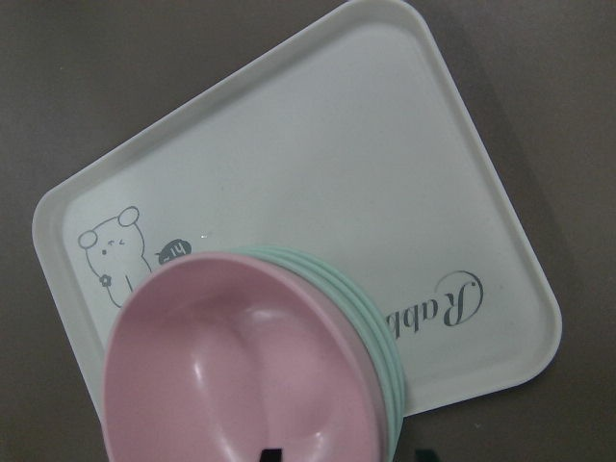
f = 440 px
**Question:** Does the spot at (394, 29) fall at a range of less than 0.3 m from the camera?
**Answer:** yes

**Question:** Give the depth of the spot at (286, 357) relative to the camera. I need it in m.
**Answer:** about 0.229 m

**Question:** Depth reading at the spot at (318, 223)? I need it in m.
**Answer:** about 0.266 m

**Question:** how far away is the spot at (380, 99) from the camera in this shot
I need it in m.
**Answer:** about 0.251 m

